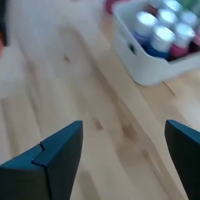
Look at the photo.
**Question:** How much do the fingers need to go left or right to get in line with the tray @ (173,53)? (in meters) Answer in a sentence.
**Answer:** The horizontal offset in the image from the tool tip to the tray @ (173,53) is 0.085 m right.

**Question:** Advance the TCP 0.5 m along its approach direction: would it remain short of the tray @ (173,53)?
**Answer:** no

**Question:** How far vertically does the tray @ (173,53) sit from the gripper's forward line, in the gripper's own frame? (in meters) Answer in a sentence.
**Answer:** From the hand camera's perspective, the tray @ (173,53) is offset from the gripper centerline by 0.024 m up.

